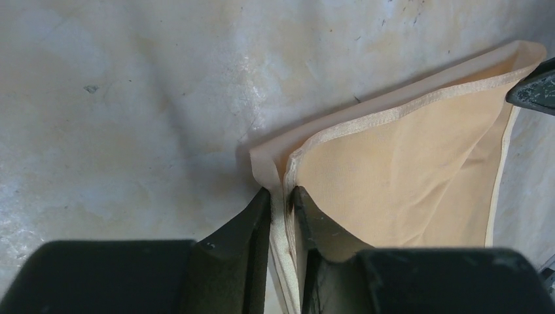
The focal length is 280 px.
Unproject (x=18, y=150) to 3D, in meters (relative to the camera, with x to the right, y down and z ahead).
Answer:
(-0.093, -0.002, 0.098)

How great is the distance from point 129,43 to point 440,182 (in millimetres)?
227

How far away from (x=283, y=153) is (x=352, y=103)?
0.175 feet

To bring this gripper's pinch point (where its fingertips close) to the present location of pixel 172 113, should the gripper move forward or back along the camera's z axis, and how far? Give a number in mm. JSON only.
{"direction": "back", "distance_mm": 30}

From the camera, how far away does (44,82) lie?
3.79 inches

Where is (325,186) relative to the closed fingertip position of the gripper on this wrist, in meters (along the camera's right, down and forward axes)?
(0.026, -0.002, 0.020)

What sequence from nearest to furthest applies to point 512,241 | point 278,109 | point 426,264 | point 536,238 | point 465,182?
point 426,264 → point 278,109 → point 465,182 → point 512,241 → point 536,238

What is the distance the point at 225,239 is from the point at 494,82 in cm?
22.6

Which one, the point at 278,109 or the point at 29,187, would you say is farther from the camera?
the point at 278,109

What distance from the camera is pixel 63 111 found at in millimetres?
101

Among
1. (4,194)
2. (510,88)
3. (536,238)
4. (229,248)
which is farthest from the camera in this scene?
(536,238)

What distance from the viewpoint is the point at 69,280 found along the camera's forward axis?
31 mm

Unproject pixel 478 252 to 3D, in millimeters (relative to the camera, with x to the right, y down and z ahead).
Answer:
(23, 11, 33)

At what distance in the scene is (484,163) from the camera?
0.851 feet

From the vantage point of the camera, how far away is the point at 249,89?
132 mm

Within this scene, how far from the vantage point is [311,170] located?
0.160 meters

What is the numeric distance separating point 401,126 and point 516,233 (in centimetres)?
30.0

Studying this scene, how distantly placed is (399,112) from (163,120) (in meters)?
0.133

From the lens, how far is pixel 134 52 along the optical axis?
0.106 metres

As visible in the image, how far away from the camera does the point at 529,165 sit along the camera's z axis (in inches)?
12.22

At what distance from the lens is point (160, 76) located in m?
0.113

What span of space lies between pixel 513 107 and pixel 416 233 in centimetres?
14.3

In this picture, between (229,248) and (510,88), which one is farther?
(510,88)

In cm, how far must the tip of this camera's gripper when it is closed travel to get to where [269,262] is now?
4.8

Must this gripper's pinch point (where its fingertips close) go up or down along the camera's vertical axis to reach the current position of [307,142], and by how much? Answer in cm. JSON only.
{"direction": "up", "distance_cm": 2.7}

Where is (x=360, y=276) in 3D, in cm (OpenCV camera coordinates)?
(0.9, 1.4, 3.4)
